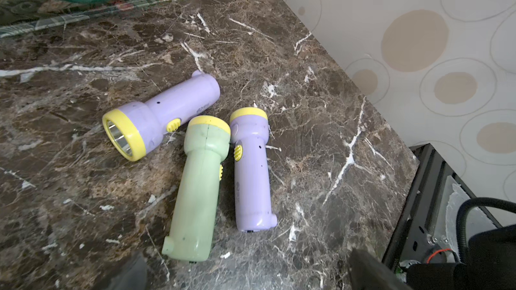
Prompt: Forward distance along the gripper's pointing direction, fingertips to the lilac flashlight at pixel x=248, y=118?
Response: About 0.16 m

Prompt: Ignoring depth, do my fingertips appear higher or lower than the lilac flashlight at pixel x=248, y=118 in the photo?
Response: Lower

